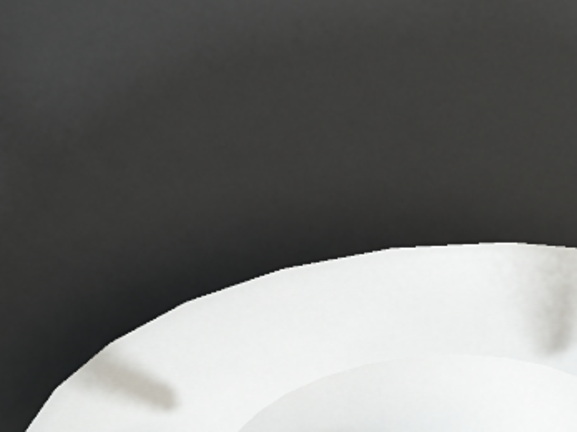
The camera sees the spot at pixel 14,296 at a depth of 14cm.
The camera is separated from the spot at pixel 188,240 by 12cm.
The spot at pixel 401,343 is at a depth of 13cm.
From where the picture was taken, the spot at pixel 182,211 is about 12cm away.
